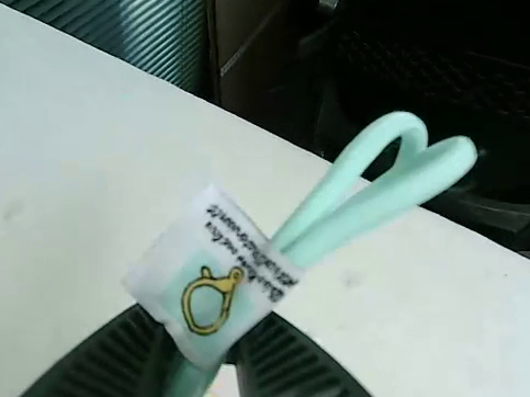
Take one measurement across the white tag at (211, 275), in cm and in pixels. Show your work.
Physical span ≈ 3.1 cm
Edge pixels: (163, 324), (258, 229)
Span in pixels = √((258 - 163)² + (324 - 229)²) = 134 px
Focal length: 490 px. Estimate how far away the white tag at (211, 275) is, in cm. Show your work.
Depth = focal length × physical span / span in pixels = 490 × 3.1 / 134 = 11.3 cm
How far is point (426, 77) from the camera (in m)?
0.69
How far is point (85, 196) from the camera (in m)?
0.43
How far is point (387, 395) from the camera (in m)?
0.35
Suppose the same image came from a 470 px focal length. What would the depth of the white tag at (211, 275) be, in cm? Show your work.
Depth = focal length × physical span / span in pixels = 470 × 3.1 / 134 = 10.9 cm
